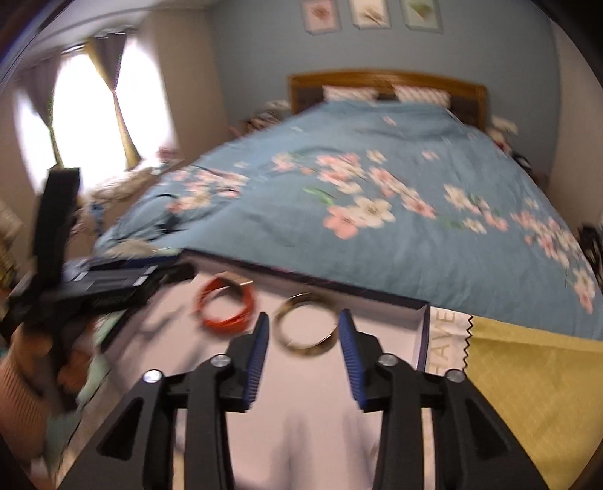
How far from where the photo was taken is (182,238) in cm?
50.2

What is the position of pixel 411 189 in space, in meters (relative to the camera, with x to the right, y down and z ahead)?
(0.297, -0.195, 0.563)

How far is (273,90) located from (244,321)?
8.347 feet

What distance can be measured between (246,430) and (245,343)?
0.114 m

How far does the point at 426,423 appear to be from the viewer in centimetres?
12.3

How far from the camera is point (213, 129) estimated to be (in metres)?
2.226

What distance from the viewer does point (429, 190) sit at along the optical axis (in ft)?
1.865

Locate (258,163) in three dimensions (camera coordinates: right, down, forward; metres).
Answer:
(-0.183, -0.402, 0.883)

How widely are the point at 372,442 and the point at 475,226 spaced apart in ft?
1.630

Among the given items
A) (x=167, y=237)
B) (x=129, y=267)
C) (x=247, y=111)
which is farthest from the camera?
(x=247, y=111)

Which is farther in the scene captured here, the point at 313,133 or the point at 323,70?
the point at 323,70

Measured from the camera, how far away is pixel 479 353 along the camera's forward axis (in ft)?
0.497

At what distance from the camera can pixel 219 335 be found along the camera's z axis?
0.211 metres

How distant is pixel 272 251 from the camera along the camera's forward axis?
419 millimetres

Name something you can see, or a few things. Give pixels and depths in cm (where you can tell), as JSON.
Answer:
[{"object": "yellow cloth", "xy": [528, 377]}, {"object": "band", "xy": [226, 305]}, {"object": "bangle", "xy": [306, 331]}, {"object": "box", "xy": [422, 332], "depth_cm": 16.2}]

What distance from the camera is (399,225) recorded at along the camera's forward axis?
1.369ft

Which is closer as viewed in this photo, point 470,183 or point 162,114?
point 470,183

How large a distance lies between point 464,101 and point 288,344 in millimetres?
2094
